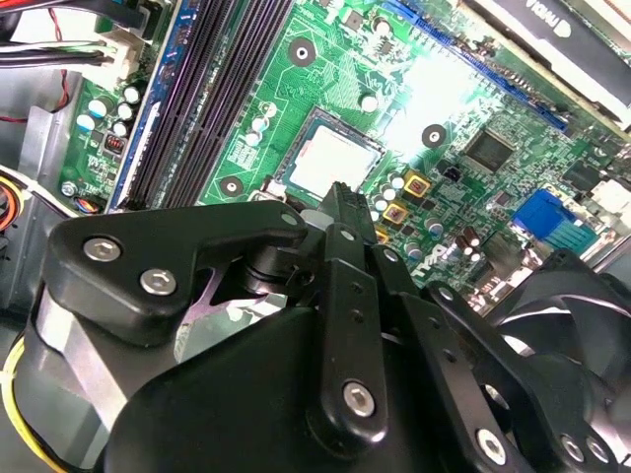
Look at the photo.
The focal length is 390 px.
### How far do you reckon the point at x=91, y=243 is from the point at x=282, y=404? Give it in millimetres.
45 mm

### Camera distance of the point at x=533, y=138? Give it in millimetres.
Its depth is about 193 mm.

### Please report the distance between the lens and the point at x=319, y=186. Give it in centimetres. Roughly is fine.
20 cm from the camera.

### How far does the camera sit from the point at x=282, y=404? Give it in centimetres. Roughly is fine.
6 cm, roughly.

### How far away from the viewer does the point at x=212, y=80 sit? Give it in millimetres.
175 mm, roughly.

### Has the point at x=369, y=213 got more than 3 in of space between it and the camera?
yes

